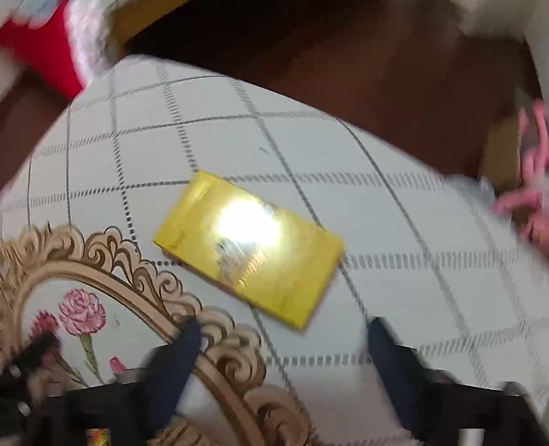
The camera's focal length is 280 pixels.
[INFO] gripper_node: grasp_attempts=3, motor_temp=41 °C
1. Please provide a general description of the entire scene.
A shiny yellow rectangular object rests on a white surface decorated with grid lines, an ornate brown border and pink flowers. Dark, blurred gripper parts are visible along the lower edge. The background is dark brown, with out-of-focus red and pink items near the edges.
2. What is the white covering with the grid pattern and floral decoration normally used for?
It appears to be a tablecloth, which is normally used to protect and decorate the surface of a table.
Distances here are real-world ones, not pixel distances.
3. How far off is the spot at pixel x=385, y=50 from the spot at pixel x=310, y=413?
42.2 in
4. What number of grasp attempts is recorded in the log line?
3 attempts
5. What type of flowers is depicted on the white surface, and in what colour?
Pink carnation-like flowers
